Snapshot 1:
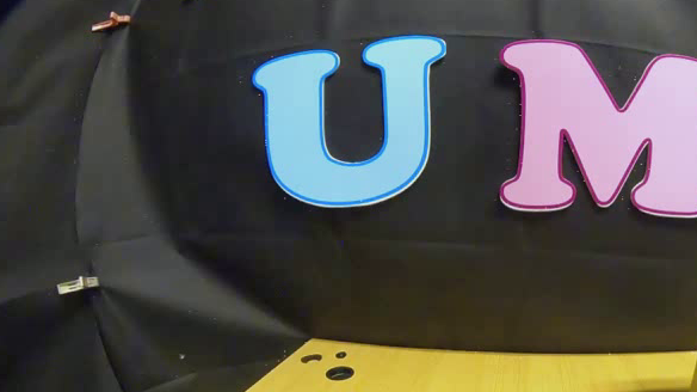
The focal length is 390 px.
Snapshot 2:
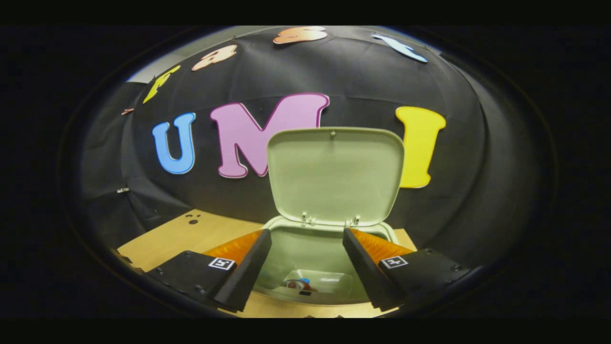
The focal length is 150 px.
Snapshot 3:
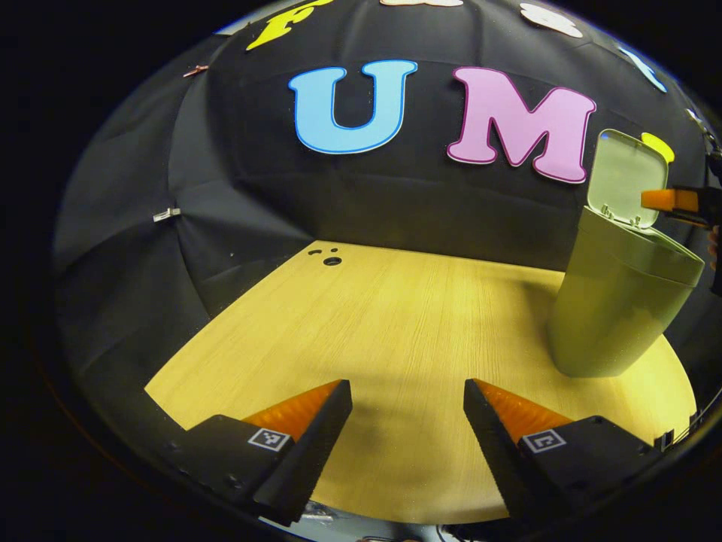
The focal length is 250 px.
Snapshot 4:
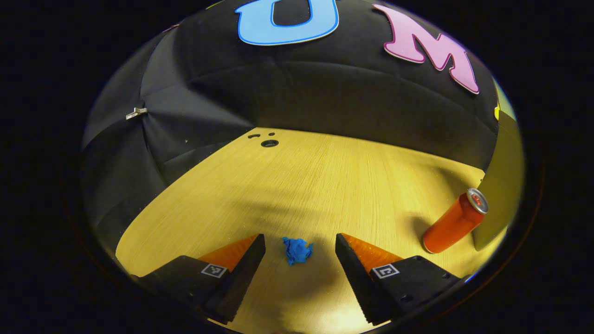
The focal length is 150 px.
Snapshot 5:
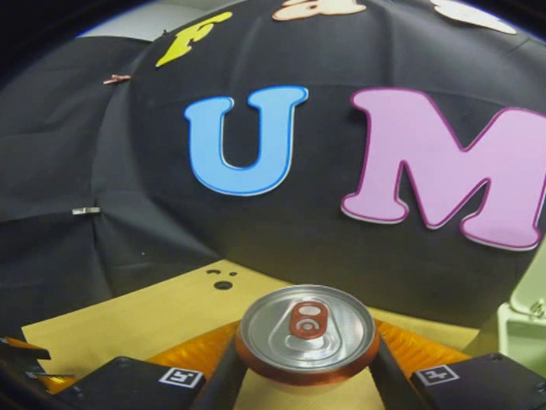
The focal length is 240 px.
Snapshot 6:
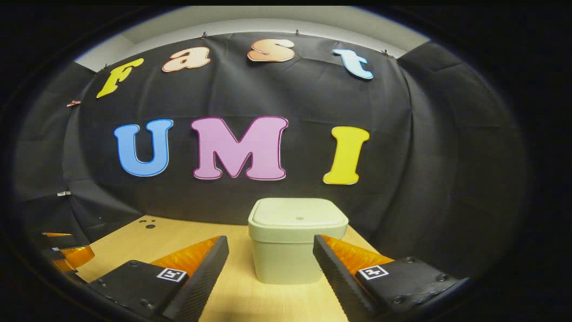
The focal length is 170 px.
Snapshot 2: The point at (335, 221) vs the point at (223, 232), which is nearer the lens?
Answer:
The point at (335, 221)
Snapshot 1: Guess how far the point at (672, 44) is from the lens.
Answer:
Approximately 0.411 metres
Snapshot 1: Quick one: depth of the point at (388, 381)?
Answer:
Approximately 0.607 metres
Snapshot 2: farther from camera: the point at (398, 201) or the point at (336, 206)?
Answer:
The point at (398, 201)
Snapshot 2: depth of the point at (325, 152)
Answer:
Approximately 0.191 metres
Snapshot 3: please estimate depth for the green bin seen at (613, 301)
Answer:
Approximately 0.177 metres
